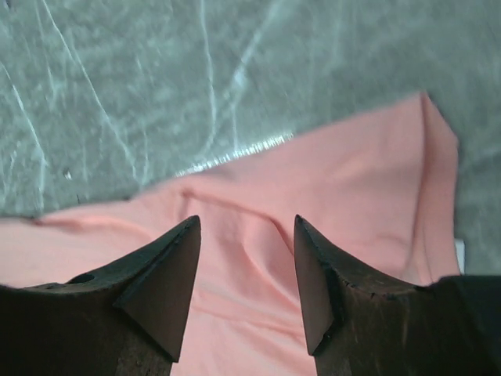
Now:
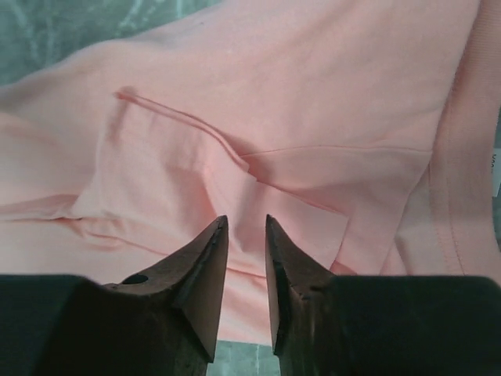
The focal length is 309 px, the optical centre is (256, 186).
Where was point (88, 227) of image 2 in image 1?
hidden
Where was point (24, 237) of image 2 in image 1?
hidden
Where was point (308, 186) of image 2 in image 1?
hidden
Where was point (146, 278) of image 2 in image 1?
on the gripper
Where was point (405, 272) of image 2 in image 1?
hidden
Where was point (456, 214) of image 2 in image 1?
hidden
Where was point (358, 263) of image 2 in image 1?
hidden
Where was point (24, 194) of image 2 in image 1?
hidden
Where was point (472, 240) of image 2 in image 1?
hidden
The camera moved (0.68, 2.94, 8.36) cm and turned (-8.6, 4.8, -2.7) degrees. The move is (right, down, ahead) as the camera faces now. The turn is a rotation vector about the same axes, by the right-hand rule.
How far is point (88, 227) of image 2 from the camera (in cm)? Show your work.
Match in image 1: hidden, so can't triangulate
Estimated depth ~ 24.4 cm
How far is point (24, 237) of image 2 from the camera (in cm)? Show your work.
Match in image 1: hidden, so can't triangulate
Estimated depth ~ 27.2 cm
